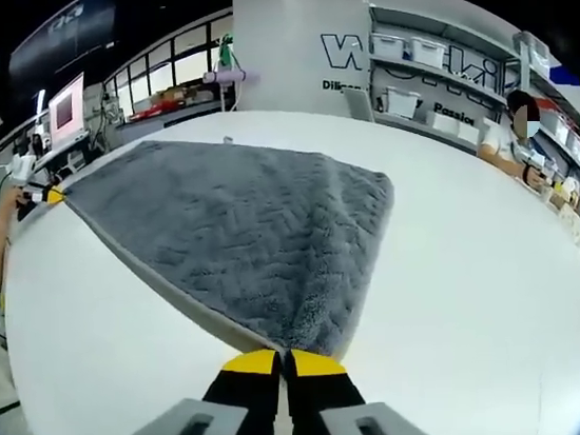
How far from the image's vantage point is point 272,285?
0.508 feet

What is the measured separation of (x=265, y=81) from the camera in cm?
241.7

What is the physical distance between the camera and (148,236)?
0.664 feet

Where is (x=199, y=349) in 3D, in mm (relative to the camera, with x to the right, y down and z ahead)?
(-59, 84, 117)

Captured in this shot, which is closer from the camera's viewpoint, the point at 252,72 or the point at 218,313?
the point at 218,313

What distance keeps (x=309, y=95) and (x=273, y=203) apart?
2.60 meters

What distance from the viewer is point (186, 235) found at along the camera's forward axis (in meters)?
0.20

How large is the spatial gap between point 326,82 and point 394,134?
2026 mm

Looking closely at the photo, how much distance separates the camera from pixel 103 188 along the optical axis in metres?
0.32

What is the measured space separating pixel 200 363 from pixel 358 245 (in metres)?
0.15

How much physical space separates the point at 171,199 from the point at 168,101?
97.53 inches

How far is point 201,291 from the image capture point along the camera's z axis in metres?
0.15

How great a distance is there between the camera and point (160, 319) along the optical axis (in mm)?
132

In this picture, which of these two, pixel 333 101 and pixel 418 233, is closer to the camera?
pixel 418 233

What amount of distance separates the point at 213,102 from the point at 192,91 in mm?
345

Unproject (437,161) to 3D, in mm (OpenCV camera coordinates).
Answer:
(372, -154, 466)

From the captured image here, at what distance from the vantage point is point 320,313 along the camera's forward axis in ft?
0.42

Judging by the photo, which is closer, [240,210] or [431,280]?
[431,280]

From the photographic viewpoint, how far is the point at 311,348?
0.11 meters

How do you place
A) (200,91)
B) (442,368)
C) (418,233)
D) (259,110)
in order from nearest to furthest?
1. (442,368)
2. (418,233)
3. (200,91)
4. (259,110)

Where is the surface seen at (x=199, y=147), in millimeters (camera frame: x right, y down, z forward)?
(-188, -152, 430)

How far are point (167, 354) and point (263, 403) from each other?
0.317 ft

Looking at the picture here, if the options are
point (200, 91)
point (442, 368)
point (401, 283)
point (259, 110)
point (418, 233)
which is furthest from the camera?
point (259, 110)
